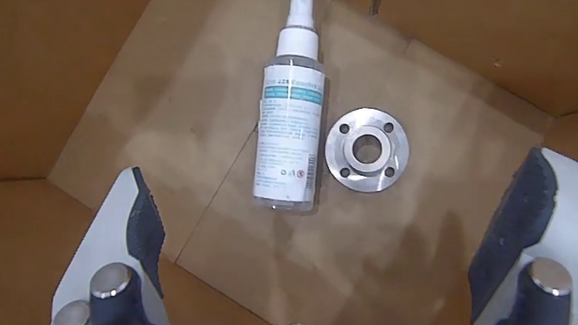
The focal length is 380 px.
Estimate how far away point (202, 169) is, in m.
0.267
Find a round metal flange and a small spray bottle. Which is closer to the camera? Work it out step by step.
Round metal flange: at (366, 150), depth ≈ 25.9 cm
Small spray bottle: at (292, 116), depth ≈ 22.9 cm
Depths: 22.9 < 25.9
Answer: small spray bottle
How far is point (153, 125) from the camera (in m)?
0.268
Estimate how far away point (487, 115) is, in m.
0.255
